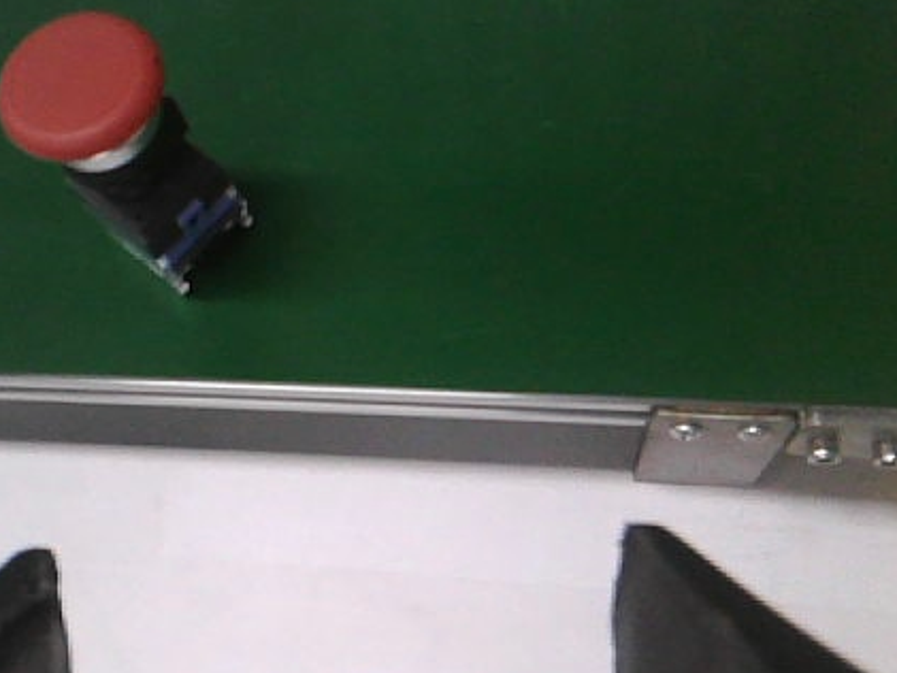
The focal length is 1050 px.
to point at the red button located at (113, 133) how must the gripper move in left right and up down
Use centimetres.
left by 4.7 centimetres / up by 3.4 centimetres
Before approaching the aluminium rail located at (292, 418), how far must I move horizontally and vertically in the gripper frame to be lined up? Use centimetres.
left by 1.4 centimetres / down by 5.5 centimetres
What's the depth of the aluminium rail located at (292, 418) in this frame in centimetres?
29.3 centimetres
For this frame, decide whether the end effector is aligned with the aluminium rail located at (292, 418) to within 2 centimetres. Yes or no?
no
